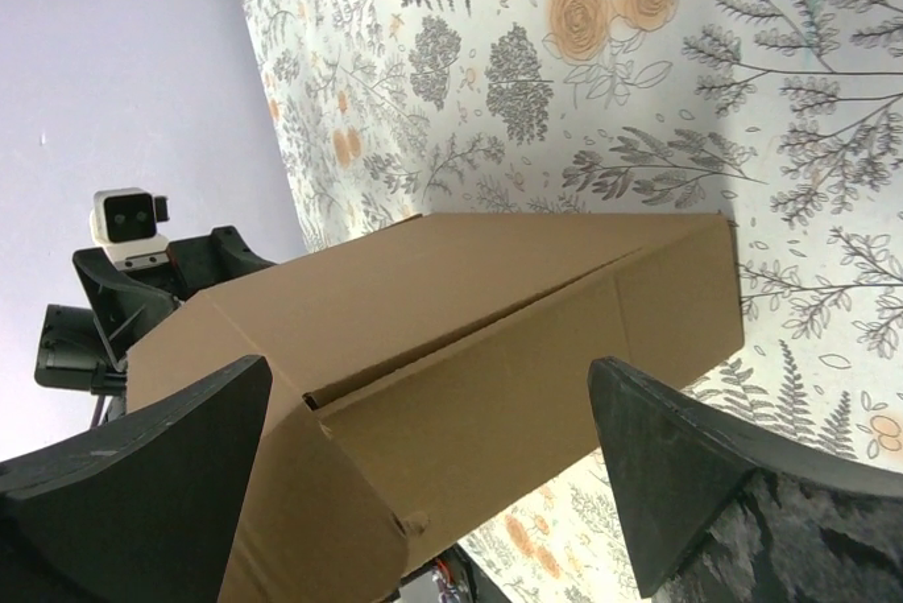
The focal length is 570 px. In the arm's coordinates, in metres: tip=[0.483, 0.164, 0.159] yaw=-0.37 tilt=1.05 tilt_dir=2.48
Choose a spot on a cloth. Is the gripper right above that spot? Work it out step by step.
Cloth: at (762, 95)
Where the gripper would land: (782, 217)
Gap right in the image: about -0.022 m
Gap up in the image: about 0.039 m
Image right, in the arm's axes = (cos(yaw), sin(yaw)) = (cos(-0.37), sin(-0.37)) = (0.932, -0.362)
Image up, in the arm's axes = (-sin(yaw), cos(yaw)) = (0.362, 0.932)
Move = gap right * image right + gap up * image up = -0.022 * (0.932, -0.362) + 0.039 * (0.362, 0.932) = (-0.006, 0.044) m
Target = tip + move = (0.483, 0.164) + (-0.006, 0.044) = (0.477, 0.208) m
Distance to move = sqrt((-0.006)^2 + 0.044^2) = 0.044 m
Lined up (within 0.02 m)? 0.044 >= 0.02, so no
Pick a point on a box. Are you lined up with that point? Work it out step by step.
Box: at (433, 329)
Where the gripper would land: (782, 217)
Gap right in the image: about -0.027 m
Gap up in the image: about -0.015 m
Image right, in the arm's axes = (cos(yaw), sin(yaw)) = (cos(-0.37), sin(-0.37)) = (0.932, -0.362)
Image up, in the arm's axes = (-sin(yaw), cos(yaw)) = (0.362, 0.932)
Move = gap right * image right + gap up * image up = -0.027 * (0.932, -0.362) + (-0.015) * (0.362, 0.932) = (-0.031, -0.004) m
Target = tip + move = (0.483, 0.164) + (-0.031, -0.004) = (0.452, 0.160) m
Distance to move = sqrt((-0.031)^2 + (-0.004)^2) = 0.031 m
Lined up (within 0.02 m)? 0.031 >= 0.02, so no
